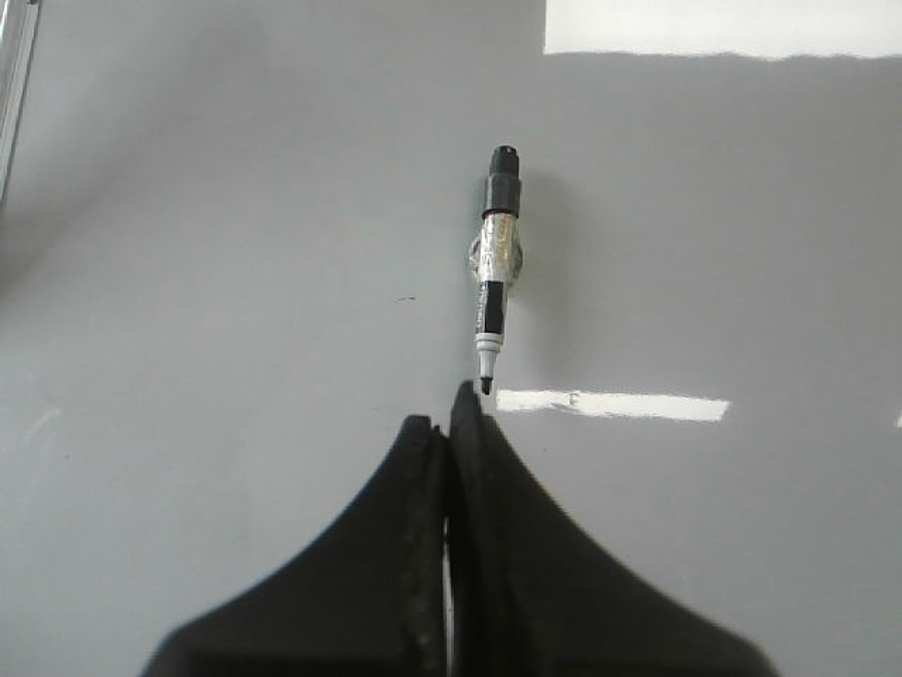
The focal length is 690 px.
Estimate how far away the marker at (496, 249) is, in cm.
39.3
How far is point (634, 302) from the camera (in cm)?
38.3
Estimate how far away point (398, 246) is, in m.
0.390
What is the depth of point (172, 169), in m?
0.399
